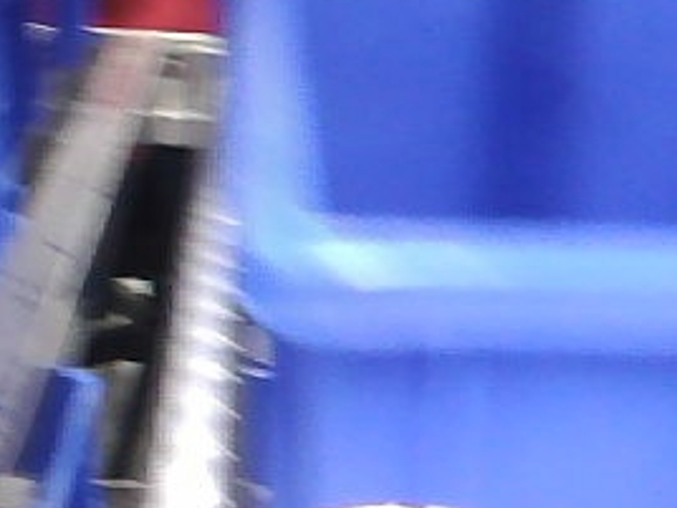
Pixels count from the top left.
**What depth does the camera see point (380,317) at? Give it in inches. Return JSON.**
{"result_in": 10.2}

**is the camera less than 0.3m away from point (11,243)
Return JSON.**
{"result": false}

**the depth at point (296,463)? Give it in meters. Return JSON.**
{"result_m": 0.305}

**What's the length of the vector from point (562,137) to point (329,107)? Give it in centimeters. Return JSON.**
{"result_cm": 12.6}

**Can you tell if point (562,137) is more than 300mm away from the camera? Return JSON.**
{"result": true}

